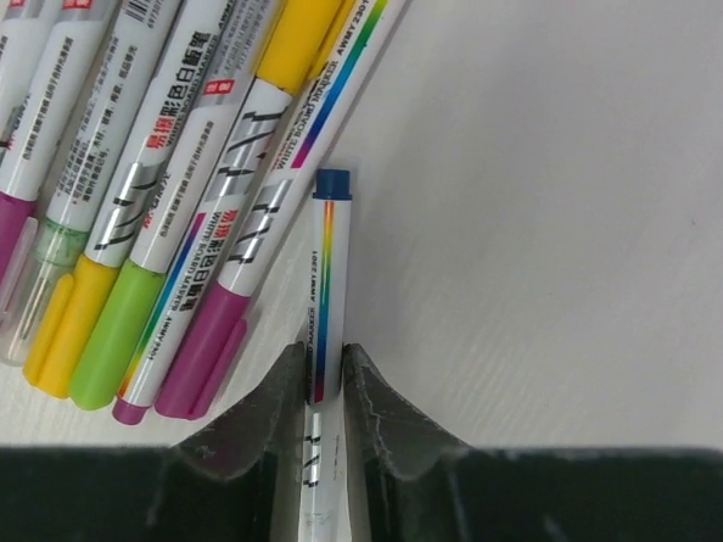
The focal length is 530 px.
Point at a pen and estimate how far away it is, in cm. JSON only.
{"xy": [72, 45], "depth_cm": 12.2}
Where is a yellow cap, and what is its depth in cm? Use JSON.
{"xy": [79, 295], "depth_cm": 13.6}
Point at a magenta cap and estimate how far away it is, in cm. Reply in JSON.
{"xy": [7, 212], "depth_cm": 13.1}
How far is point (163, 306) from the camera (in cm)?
13.8
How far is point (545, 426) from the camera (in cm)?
16.2
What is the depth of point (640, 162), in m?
0.14
